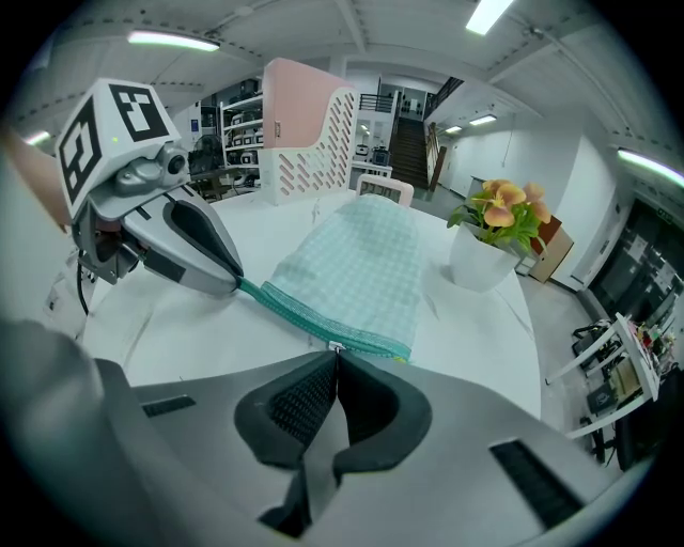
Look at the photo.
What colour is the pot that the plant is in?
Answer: White
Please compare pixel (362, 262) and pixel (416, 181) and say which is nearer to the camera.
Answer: Pixel (362, 262).
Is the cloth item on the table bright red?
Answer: No, the cloth item on the table is a pale teal or mint colour.
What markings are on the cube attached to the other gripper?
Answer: It has black and white square marker patterns on its faces.
